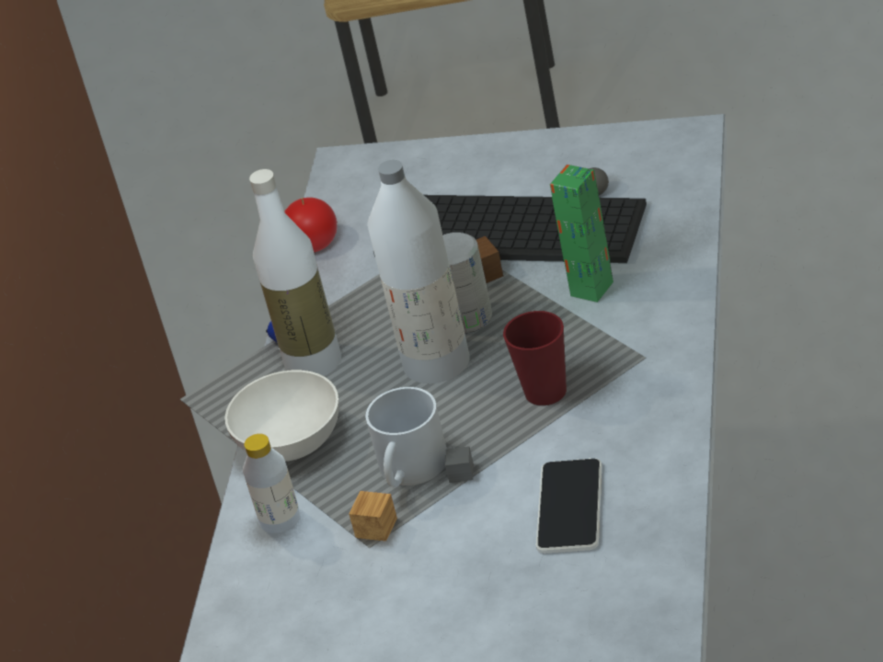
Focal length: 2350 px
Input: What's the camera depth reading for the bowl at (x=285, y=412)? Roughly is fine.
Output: Close to 3.0 metres.
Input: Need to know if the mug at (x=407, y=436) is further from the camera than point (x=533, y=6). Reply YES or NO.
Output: NO.
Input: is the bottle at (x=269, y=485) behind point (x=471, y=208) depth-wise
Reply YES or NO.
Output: NO.
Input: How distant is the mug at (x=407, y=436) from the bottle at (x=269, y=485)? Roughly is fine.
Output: My estimate is 0.2 metres.
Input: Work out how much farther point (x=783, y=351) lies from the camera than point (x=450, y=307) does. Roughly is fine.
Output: 1.4 metres farther.
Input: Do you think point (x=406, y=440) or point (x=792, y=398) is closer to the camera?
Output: It's point (x=406, y=440).
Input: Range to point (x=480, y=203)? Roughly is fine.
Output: Approximately 3.3 metres.
